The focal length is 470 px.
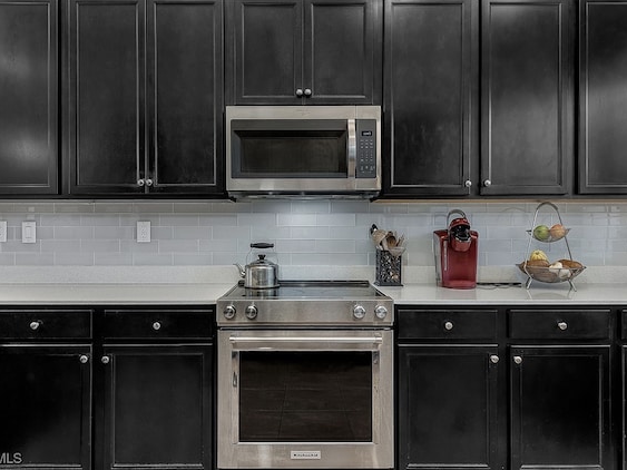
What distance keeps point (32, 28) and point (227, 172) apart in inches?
47.9

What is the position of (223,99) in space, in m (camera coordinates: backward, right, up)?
(-2.37, -0.45, 0.68)

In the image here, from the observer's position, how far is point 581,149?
2.40 metres

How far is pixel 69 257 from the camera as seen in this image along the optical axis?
8.92ft

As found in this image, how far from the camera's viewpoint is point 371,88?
2.39m

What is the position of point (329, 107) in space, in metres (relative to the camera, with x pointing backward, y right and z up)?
(-2.36, 0.08, 0.63)

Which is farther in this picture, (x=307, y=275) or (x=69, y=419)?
(x=307, y=275)

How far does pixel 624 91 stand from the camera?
2395 millimetres

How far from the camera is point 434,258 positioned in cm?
273

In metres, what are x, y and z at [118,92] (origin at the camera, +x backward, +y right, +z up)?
(-2.35, -0.98, 0.71)

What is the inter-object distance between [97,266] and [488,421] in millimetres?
2203

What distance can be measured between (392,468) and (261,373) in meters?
0.71

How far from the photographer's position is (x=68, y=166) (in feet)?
7.74

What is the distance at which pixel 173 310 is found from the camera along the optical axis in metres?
2.09

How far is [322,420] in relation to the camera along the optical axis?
83.0 inches

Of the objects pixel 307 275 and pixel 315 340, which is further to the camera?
pixel 307 275

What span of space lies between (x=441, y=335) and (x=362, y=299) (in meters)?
0.39

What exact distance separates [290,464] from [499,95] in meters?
2.02

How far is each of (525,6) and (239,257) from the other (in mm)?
1990

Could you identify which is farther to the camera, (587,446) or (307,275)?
(307,275)

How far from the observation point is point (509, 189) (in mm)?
2402
